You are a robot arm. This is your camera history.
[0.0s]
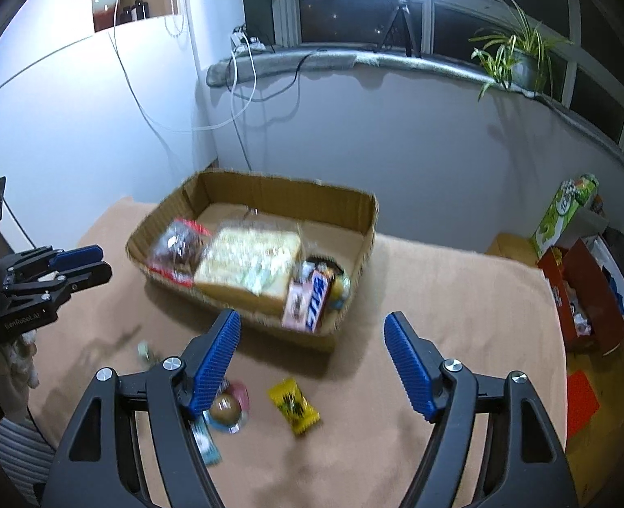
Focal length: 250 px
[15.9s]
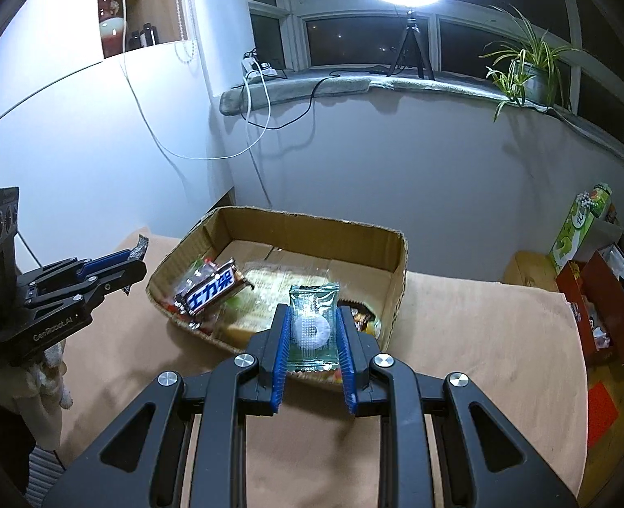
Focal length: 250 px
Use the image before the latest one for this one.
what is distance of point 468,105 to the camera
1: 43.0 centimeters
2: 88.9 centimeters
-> 1: 43.0 centimeters
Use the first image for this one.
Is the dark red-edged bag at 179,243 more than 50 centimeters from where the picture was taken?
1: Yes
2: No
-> 2: No
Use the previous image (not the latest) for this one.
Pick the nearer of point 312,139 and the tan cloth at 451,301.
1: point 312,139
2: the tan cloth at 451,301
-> 2: the tan cloth at 451,301
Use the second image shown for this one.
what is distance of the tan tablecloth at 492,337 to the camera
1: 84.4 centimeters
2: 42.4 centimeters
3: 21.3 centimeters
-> 3: 21.3 centimeters
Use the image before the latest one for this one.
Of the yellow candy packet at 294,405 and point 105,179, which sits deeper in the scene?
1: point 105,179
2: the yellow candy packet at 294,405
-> 1: point 105,179
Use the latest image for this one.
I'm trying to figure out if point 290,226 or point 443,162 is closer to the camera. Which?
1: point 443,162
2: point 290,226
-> 2: point 290,226
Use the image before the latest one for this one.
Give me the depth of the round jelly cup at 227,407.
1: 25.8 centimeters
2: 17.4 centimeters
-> 2: 17.4 centimeters
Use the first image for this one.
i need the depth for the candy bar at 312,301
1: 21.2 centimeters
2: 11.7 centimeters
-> 1: 21.2 centimeters
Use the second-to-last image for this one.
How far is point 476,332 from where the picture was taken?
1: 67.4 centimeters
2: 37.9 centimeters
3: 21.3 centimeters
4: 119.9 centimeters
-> 3: 21.3 centimeters
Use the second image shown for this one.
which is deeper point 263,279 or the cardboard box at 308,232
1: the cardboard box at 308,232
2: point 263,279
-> 1: the cardboard box at 308,232
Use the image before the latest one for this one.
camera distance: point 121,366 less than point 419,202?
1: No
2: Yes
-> 2: Yes
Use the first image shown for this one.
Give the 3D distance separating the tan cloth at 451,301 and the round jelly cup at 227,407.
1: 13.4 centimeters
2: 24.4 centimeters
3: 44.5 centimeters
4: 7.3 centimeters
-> 2: 24.4 centimeters
